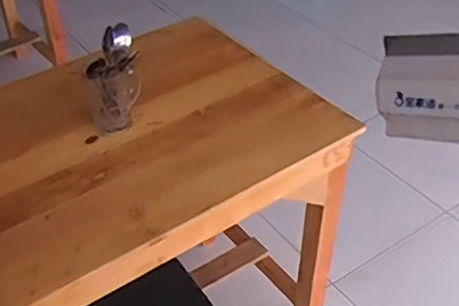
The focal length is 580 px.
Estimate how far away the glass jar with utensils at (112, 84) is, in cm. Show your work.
Endpoints: (107, 26), (118, 131)
True span: about 18.9 cm
Span in the image = sqrt((118 - 107)^2 + (131 - 26)^2) = 106 px
Distance from the camera = focal length * true span / span in the image = 580 * 18.9 / 106 = 103.4 cm
